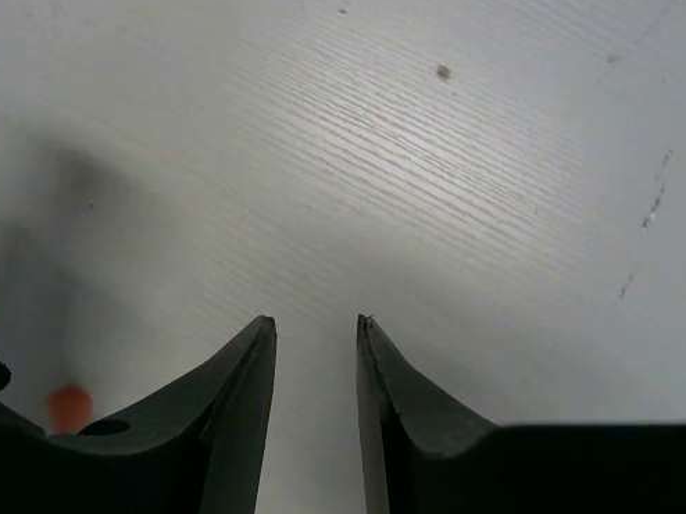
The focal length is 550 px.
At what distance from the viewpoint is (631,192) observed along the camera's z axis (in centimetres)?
24.3

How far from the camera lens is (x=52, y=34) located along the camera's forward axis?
0.278 m

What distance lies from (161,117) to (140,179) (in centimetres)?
3.3

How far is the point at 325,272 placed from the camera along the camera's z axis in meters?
0.263

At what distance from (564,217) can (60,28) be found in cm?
26.6

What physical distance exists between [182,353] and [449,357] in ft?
0.438

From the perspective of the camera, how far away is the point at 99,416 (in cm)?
28.4

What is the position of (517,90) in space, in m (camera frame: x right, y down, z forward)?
(0.079, -0.075, 0.248)

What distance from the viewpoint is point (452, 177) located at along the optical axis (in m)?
0.253

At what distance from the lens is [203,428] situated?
0.075 m

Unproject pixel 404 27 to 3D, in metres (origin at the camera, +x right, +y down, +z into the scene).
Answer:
(0.029, -0.106, 0.253)

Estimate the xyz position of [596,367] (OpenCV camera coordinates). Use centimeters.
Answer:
(11.6, 5.1, 24.8)

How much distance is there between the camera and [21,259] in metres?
0.286

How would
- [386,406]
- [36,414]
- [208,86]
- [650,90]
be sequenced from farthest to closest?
[36,414] → [208,86] → [650,90] → [386,406]

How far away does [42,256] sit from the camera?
28.4 cm

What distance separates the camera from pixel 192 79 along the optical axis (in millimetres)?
268

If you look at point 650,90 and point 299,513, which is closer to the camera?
point 650,90

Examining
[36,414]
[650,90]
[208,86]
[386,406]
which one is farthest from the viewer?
[36,414]

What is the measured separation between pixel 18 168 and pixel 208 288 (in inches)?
4.79

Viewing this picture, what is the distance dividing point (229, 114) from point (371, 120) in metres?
0.069

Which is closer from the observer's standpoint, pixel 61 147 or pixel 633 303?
pixel 633 303

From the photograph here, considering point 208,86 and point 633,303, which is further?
point 208,86

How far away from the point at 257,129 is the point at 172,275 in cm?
8.4
